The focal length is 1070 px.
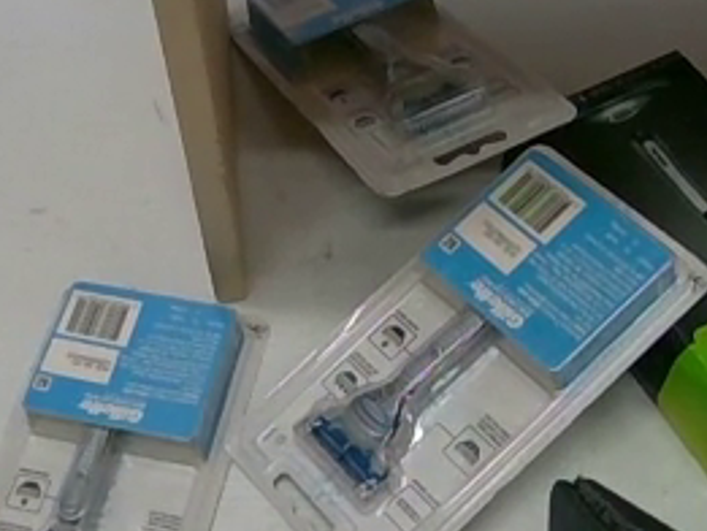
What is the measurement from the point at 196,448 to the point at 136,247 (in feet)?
0.416

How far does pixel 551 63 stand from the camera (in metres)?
0.600

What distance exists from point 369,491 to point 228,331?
9.9 cm

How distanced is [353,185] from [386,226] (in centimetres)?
3.1

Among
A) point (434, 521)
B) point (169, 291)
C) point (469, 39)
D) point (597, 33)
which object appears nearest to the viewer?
point (434, 521)

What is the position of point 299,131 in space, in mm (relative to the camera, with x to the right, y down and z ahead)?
(-29, -70, 576)

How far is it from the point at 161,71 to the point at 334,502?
0.282 meters

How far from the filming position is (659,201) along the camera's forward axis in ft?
1.561

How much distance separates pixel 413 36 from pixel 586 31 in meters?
0.120

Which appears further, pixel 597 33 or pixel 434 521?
pixel 597 33

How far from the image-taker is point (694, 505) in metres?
0.449

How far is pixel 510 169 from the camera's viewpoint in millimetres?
479

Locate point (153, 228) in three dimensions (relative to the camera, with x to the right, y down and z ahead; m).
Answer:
(-0.102, -0.018, 0.539)

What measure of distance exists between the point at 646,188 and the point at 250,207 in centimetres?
19.3

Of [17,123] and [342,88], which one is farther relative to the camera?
[17,123]

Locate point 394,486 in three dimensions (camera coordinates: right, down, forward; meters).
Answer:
(0.017, 0.091, 0.436)

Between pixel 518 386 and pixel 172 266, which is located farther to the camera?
pixel 172 266

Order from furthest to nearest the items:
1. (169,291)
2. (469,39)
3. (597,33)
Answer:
1. (597,33)
2. (469,39)
3. (169,291)

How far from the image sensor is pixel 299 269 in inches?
20.60

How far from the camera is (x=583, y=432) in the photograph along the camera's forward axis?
1.542 ft

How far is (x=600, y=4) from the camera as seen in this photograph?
62.7 cm

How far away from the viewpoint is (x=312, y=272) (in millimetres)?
522

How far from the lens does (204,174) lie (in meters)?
0.436
